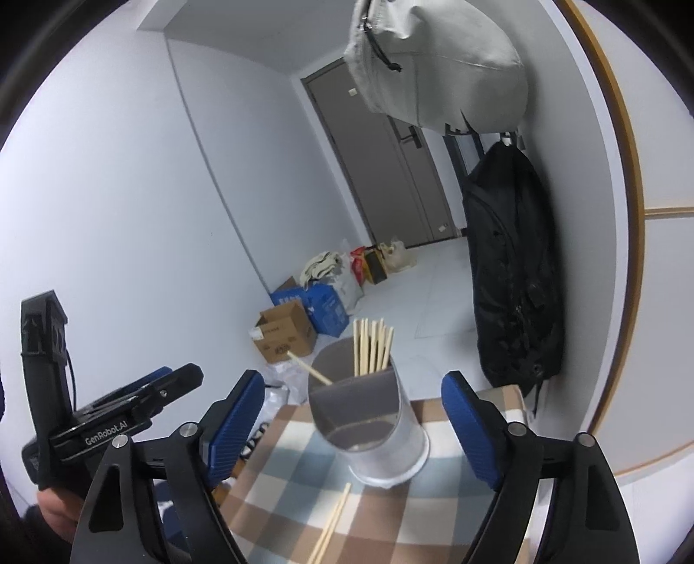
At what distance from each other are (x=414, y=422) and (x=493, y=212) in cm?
28.4

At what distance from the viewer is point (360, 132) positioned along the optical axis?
2.061 metres

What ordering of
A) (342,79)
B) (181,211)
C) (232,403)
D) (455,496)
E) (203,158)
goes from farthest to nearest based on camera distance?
(342,79), (203,158), (181,211), (455,496), (232,403)

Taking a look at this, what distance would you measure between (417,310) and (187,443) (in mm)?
1446

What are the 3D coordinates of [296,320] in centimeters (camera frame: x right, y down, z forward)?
(-26.5, 8.9, 119.7)

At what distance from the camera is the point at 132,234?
0.789 m

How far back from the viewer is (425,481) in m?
0.269

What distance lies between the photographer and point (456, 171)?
2.457ft

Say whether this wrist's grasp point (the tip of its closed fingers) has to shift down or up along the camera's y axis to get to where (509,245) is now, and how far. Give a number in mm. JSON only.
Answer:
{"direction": "up", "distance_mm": 108}

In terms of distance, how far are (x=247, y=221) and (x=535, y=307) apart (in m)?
1.440

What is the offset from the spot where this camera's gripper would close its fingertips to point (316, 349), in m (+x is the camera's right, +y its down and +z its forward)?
(-0.184, 0.194, 1.141)

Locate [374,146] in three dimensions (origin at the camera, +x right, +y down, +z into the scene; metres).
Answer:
(0.179, -1.374, 2.096)

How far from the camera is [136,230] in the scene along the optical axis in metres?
0.805

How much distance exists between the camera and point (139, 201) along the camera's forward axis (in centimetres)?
81.1

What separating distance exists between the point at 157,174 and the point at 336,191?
169.3cm

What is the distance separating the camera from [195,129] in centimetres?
105.5

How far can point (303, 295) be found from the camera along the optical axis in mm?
1370

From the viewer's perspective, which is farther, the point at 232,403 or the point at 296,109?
the point at 296,109

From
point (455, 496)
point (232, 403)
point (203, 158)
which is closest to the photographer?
point (232, 403)

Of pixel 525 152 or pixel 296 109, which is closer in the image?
pixel 525 152

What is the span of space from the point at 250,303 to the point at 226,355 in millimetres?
314

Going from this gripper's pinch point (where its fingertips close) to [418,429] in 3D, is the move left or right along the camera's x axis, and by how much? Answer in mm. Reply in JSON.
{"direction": "right", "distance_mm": 78}

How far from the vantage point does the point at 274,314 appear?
1.332 meters

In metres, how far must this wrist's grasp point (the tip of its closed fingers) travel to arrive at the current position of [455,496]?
0.245

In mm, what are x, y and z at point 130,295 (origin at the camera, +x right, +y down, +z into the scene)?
(-873, -23, 771)

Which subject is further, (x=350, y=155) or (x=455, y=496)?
(x=350, y=155)

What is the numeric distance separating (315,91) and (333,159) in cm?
74.8
